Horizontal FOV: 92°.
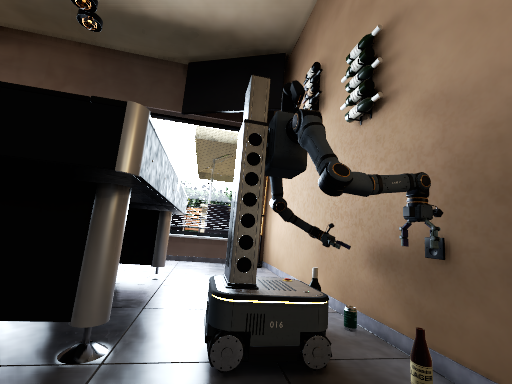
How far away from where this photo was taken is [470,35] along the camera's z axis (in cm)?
97.0

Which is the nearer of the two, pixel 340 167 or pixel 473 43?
pixel 340 167

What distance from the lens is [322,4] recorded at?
2542 millimetres

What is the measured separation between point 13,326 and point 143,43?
12.323 feet

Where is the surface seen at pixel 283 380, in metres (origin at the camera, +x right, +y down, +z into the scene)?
(0.089, 0.612, 0.803)

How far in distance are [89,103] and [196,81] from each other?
3357 mm

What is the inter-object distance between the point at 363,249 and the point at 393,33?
49.46 inches

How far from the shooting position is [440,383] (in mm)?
863

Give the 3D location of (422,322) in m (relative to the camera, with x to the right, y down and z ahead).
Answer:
(0.694, 0.544, 1.031)

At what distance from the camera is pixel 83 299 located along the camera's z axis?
33.12 inches

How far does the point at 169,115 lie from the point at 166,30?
1151 millimetres

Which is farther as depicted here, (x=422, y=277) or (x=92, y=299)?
(x=422, y=277)

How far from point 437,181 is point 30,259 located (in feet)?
5.131

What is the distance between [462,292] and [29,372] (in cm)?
143.7

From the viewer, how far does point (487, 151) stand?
862 millimetres

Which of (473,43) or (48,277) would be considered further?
(473,43)

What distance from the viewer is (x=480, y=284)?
837 mm

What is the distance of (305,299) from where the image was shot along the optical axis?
894mm

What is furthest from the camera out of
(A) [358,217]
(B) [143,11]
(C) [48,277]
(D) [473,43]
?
(B) [143,11]

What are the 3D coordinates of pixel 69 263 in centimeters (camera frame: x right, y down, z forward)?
(-65.0, 24.9, 86.2)

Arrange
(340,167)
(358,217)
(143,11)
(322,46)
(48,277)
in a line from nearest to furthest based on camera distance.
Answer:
(340,167) < (48,277) < (358,217) < (322,46) < (143,11)

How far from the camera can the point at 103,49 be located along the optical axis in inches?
145.81

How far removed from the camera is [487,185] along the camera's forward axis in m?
0.850
